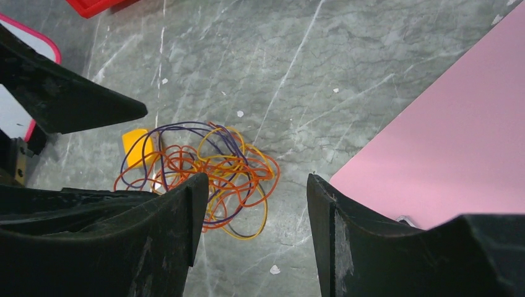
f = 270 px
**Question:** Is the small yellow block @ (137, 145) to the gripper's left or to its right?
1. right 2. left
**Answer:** 2

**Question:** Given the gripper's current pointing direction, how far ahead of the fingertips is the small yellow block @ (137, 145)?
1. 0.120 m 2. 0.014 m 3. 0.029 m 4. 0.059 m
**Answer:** 1

